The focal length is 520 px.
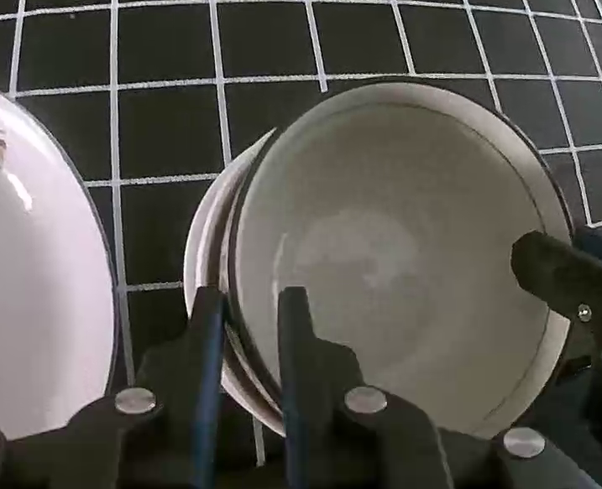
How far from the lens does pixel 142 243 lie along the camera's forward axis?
0.216 m

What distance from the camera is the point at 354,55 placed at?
253mm

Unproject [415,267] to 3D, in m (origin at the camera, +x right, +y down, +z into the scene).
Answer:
(0.037, 0.008, 0.166)

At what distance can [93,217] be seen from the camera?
0.591ft

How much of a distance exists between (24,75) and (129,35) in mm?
56

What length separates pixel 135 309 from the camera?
21.1 centimetres

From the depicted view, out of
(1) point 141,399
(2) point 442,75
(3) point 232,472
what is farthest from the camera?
(2) point 442,75

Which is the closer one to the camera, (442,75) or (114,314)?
(114,314)

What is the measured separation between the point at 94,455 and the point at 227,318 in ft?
0.199

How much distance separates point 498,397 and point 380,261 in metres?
0.061

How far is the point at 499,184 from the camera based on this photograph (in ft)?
0.536

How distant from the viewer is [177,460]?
2.87 inches

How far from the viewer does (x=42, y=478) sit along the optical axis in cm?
6.6

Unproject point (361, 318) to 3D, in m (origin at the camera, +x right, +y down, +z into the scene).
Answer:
(0.019, 0.024, 0.162)

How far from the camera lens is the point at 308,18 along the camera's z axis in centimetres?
25.1

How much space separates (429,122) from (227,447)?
0.154 meters

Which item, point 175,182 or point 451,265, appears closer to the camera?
point 451,265

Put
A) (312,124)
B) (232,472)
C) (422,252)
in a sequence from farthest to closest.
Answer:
(232,472), (422,252), (312,124)

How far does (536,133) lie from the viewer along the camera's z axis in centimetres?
27.3

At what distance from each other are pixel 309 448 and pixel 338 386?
0.050 feet

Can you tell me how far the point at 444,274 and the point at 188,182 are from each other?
0.119 meters

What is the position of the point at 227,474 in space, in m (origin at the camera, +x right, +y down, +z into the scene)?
(-0.030, 0.102, 0.209)

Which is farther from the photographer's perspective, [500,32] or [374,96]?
[500,32]
